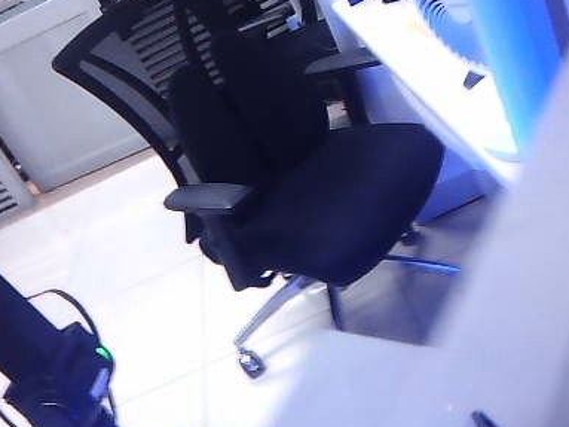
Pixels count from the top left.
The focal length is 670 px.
Q: Locate an office chair and estimate the distance from the camera (feet).
A: (272, 142), 4.5 feet
Q: What's the distance between pixel (76, 274) and pixel (398, 124) in feet?
A: Straight line: 3.8 feet.
Q: Quick sanity check: pixel (110, 265) more than 3.2 feet out from the camera?
A: Yes.
